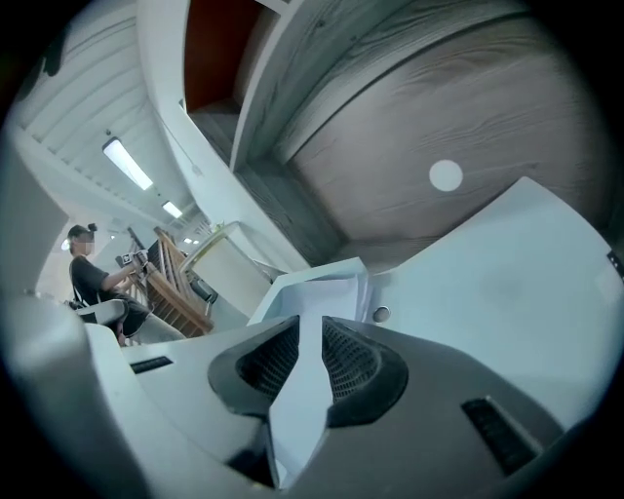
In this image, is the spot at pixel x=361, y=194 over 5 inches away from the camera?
yep
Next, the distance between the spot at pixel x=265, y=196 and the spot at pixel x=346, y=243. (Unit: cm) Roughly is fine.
26 centimeters
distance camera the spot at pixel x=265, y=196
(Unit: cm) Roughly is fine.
33 centimeters
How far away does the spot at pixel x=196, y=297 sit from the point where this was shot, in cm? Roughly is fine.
250 centimeters
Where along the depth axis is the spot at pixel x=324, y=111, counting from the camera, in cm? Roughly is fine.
19 centimeters
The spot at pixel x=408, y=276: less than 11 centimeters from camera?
nope
